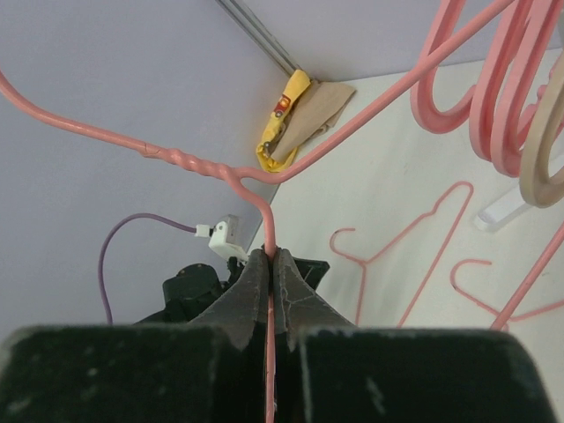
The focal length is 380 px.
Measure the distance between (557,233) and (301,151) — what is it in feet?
1.926

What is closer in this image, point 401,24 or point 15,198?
point 15,198

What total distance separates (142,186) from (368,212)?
48.1 centimetres

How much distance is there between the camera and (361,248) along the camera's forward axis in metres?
0.715

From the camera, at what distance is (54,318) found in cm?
74.2

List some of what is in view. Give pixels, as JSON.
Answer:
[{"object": "thin pink wire hanger", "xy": [186, 163]}]

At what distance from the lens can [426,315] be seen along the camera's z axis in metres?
0.580

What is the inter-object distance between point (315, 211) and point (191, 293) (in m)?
0.447

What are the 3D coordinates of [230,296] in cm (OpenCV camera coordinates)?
(-1.3, 2.1, 9.5)

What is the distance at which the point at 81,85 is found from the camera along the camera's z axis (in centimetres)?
71.5

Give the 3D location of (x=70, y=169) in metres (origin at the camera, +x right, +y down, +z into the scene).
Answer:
(-0.407, -0.081, 0.724)

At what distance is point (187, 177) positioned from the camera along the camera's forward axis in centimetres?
88.7

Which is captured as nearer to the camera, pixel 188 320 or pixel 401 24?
pixel 188 320

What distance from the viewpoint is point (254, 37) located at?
942 millimetres

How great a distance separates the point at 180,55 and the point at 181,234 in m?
0.404

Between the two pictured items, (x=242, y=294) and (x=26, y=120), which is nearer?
(x=242, y=294)

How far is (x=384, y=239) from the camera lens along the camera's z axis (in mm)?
692

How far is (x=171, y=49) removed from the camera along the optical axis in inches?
32.17
